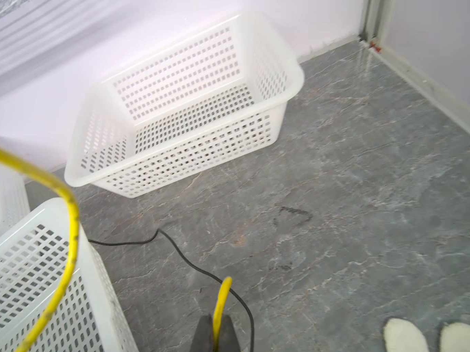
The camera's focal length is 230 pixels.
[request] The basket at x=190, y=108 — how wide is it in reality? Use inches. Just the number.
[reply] 13.7
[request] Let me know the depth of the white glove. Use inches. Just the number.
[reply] 7.5
